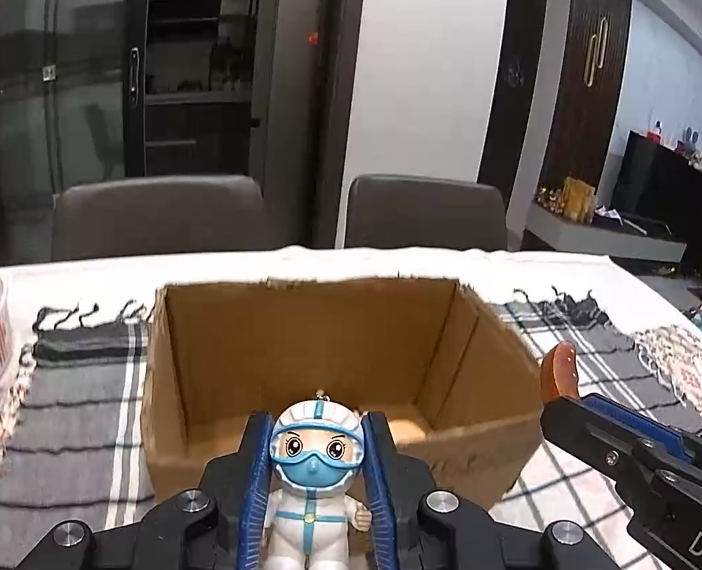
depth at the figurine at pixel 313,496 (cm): 9.5
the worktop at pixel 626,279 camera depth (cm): 83.8
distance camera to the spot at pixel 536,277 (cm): 73.7
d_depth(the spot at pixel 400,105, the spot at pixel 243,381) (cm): 110.4
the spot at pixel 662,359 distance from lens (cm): 55.3
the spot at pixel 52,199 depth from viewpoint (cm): 128.6
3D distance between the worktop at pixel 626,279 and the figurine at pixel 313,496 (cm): 100.1
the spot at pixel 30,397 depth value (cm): 32.1
